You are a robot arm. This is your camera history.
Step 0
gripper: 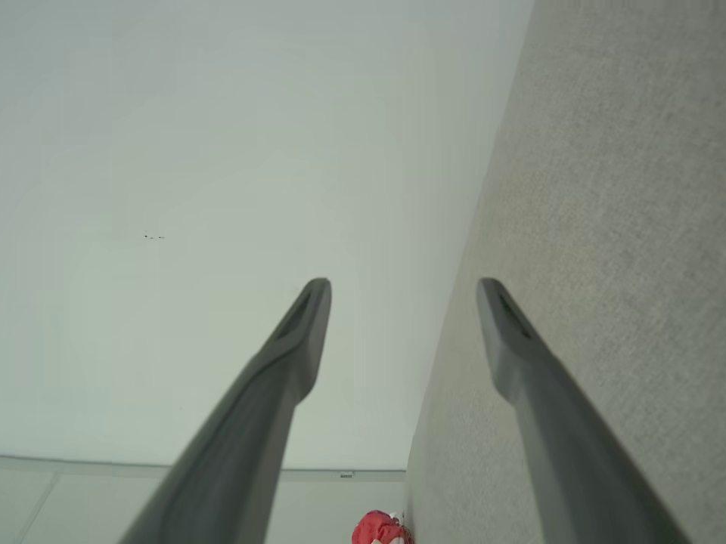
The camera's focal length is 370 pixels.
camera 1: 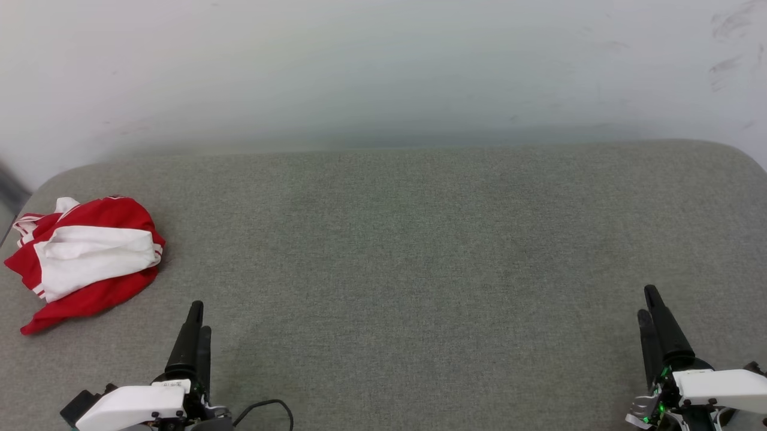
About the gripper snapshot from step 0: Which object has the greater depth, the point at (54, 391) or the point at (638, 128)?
point at (54, 391)
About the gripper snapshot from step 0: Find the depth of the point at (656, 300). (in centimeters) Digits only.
13.8
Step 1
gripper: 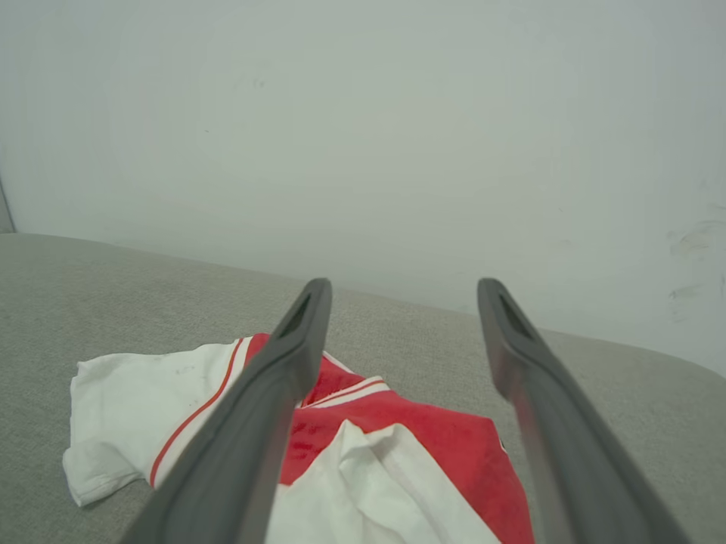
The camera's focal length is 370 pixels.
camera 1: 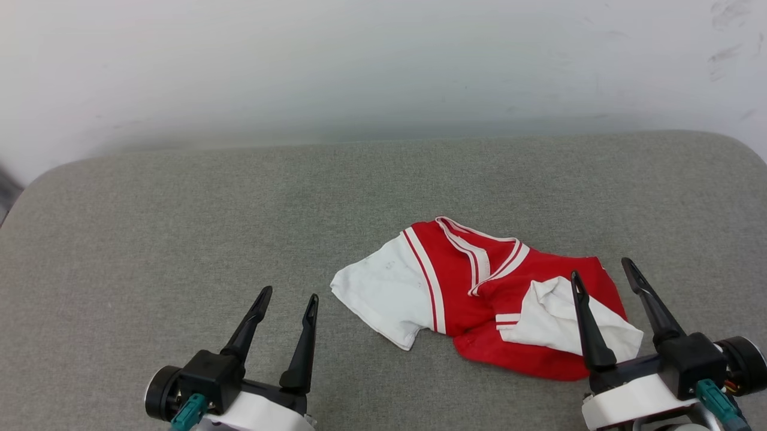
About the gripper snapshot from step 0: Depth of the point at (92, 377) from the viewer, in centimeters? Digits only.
84.7
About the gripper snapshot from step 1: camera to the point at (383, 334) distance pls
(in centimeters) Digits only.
39.6
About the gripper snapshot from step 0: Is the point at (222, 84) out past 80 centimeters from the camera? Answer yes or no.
no
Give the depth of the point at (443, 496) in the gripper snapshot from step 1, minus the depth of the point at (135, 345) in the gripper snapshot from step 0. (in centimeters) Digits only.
-62.7
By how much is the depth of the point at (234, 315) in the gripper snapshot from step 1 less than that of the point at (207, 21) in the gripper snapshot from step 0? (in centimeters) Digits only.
9.8
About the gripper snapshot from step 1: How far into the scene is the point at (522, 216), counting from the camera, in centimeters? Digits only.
57.6
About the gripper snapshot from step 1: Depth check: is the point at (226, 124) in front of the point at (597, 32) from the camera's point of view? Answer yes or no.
no
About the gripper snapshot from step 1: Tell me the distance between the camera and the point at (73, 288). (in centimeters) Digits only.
43.6
